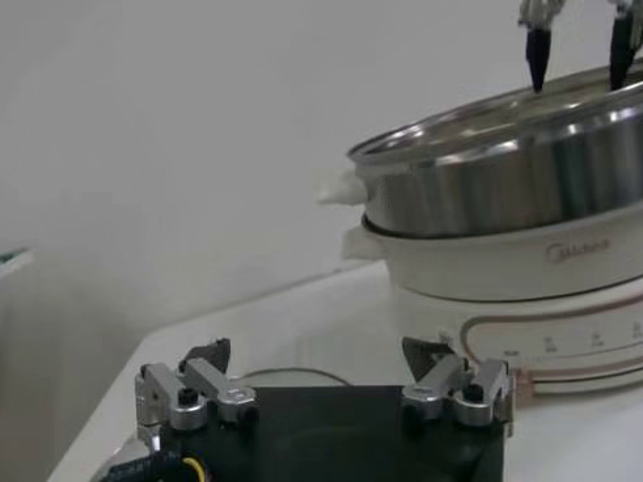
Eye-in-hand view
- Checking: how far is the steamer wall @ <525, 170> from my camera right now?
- around 11.5 inches
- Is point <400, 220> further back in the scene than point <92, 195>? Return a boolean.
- false
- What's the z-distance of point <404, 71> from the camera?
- around 27.3 inches
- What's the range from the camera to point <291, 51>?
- around 26.7 inches
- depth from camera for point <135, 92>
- around 26.9 inches
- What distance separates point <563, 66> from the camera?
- around 27.7 inches
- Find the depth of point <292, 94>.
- around 27.4 inches
